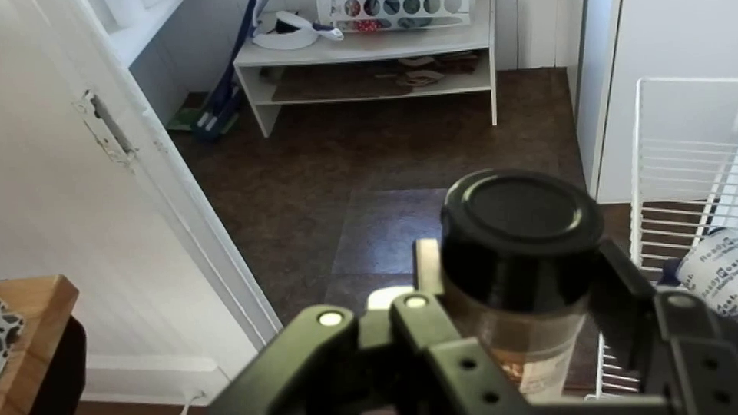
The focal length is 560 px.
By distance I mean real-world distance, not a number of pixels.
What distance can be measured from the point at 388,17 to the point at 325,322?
59.70 inches

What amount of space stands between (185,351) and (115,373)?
206 millimetres

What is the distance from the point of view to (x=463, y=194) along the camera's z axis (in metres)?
0.155

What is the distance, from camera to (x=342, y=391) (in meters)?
0.116

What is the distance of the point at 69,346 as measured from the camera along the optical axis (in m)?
0.528

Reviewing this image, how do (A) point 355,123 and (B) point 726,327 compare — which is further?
(A) point 355,123

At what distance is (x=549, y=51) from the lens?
1732 mm

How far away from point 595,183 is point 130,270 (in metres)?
1.029

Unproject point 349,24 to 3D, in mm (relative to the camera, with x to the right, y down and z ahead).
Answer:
(-51, -511, 1580)

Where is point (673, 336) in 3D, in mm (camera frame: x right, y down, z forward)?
(57, 24, 102)

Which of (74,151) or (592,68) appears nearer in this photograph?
(74,151)

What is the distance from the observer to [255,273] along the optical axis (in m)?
1.469

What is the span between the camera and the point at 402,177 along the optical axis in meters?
1.589

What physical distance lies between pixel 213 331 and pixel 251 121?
1031mm

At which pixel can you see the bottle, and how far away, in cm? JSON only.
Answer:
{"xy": [521, 234], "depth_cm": 14.0}

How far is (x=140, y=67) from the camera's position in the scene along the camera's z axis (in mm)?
1846

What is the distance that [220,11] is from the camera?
1.842 metres

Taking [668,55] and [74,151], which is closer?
[74,151]
